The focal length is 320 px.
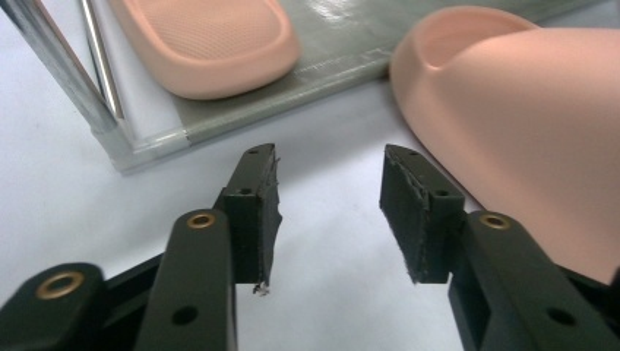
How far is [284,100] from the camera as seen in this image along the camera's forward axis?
6.92 inches

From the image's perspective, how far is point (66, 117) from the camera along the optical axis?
0.560 ft

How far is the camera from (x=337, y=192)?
15.4 centimetres

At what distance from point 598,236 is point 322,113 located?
13.1 cm

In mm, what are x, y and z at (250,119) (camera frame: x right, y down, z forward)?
(-31, -30, 171)

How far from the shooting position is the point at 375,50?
0.694 feet

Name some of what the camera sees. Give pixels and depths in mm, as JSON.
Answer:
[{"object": "loose slipper", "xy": [527, 125], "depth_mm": 118}, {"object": "shelved twin", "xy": [212, 37], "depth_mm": 160}, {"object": "rack leg", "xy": [66, 72], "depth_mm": 108}]

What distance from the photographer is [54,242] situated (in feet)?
0.436

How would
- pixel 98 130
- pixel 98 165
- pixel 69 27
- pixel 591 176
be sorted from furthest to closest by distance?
pixel 69 27 > pixel 98 165 > pixel 98 130 > pixel 591 176

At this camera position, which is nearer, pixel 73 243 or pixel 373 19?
pixel 73 243

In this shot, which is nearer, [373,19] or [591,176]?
[591,176]

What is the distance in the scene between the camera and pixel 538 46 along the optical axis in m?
0.122

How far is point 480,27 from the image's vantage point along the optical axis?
0.177 meters

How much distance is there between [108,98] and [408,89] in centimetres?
16.1

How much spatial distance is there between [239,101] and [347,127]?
61mm

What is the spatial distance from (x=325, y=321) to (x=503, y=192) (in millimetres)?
92

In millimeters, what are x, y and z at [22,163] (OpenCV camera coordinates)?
(-140, -6, 153)

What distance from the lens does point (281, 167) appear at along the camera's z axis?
0.160m
